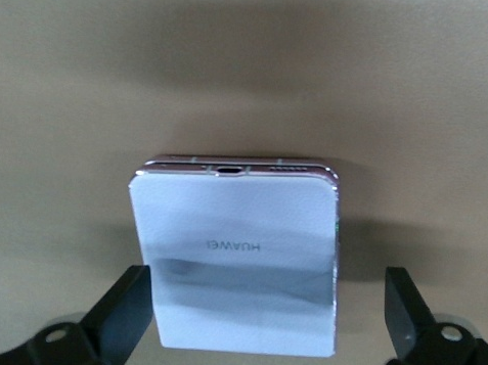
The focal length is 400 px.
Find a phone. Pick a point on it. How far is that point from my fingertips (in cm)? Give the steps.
Where the fingertips would meet: at (268, 275), depth ≈ 16.4 cm
Phone: at (239, 231), depth ≈ 14.0 cm
Forward = object depth − fingertip depth = 14.0 − 16.4 = -2.4 cm
Right of the fingertips ≈ -0.9 cm
Down from the fingertips ≈ -2.5 cm
Total distance = √(forward² + right² + down²) = √((-2.4)² + (-0.9)² + (-2.5)²) = 3.6 cm
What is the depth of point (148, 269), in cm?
14.8
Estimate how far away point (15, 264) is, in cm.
16.9
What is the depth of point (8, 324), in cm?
18.1
